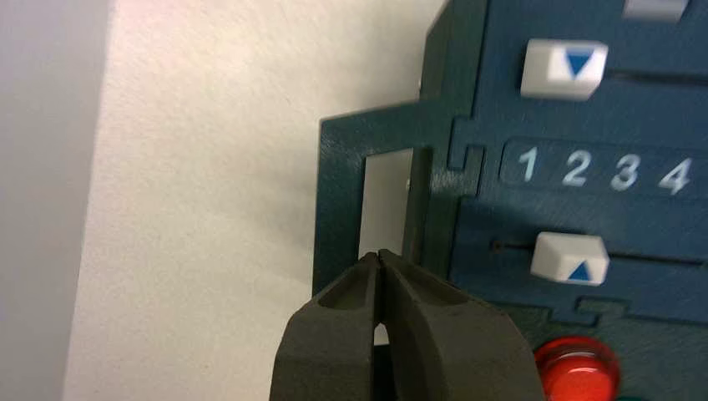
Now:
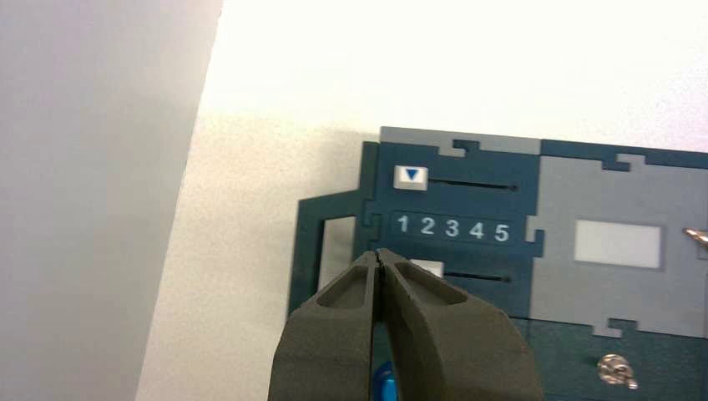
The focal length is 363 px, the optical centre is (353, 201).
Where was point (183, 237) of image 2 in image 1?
[143, 98]
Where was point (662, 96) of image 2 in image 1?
out of view
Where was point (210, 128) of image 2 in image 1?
out of view
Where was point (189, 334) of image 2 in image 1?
[156, 236]
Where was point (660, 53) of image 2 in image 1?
out of view
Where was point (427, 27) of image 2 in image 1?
out of view
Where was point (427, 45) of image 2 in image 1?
out of view
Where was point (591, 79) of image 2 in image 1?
out of view
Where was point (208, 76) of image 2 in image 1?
out of view
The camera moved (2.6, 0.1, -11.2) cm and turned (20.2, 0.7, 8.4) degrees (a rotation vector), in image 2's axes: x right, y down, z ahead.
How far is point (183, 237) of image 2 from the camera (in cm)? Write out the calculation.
Match in image 1: (143, 98)
Lens distortion: small
Without the rotation = (143, 98) rotated by (-20.2, -0.7, -8.4) degrees = (138, 259)
Parallax in x = 138 - 183 = -45 px
Pixels from centre = 138 - 353 = -215 px
Depth = (focal length * move right - pixels from centre * move ahead) / parallax = (363 * 2.6 - (-215) * (-11.2)) / (-45) = (943.8 - 2408) / (-45) = -1464.2 / (-45) = 32.5 cm
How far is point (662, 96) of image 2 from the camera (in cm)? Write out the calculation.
Match in image 1: out of view, so can't triangulate
Depth by eye ~ 30.8 cm
